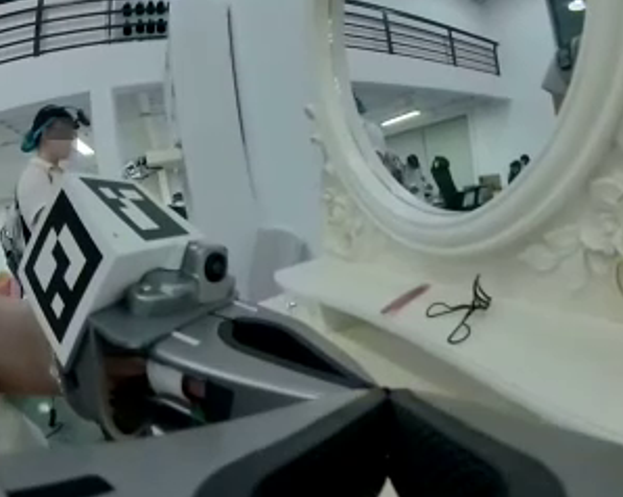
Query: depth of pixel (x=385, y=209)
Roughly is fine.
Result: 0.46 m
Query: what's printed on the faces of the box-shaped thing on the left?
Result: black and white square fiducial markers
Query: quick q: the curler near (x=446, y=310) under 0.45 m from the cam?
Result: yes
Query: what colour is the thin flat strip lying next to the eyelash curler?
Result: pinkish red
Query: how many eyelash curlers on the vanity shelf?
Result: one
